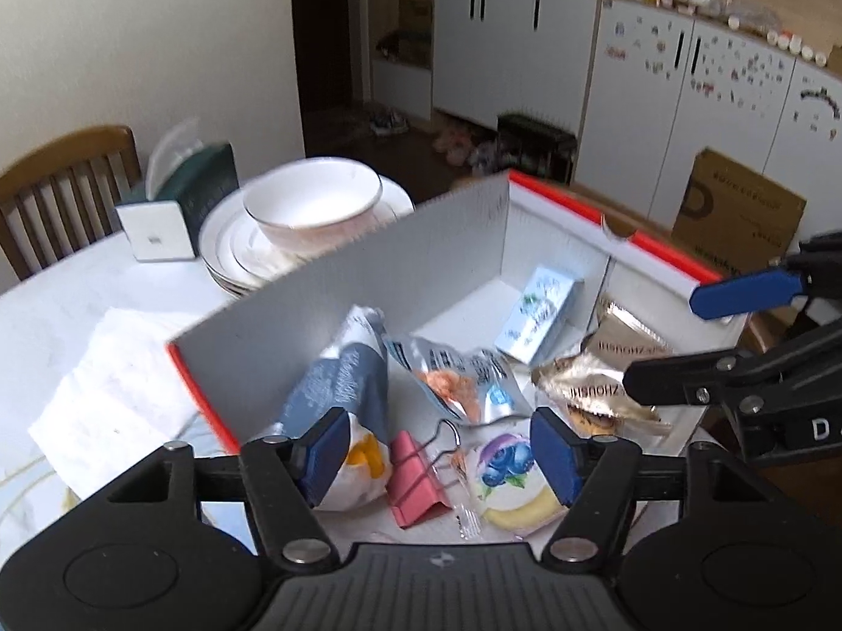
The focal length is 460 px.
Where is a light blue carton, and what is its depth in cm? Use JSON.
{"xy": [537, 316], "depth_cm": 31.7}
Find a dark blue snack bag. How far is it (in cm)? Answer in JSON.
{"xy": [340, 389], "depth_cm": 22.0}
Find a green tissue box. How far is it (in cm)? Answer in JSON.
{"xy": [184, 206], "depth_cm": 39.7}
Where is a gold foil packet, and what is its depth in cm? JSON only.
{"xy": [604, 383], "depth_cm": 26.5}
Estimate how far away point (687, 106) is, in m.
1.430
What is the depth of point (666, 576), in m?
0.050
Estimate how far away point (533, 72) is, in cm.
188.6
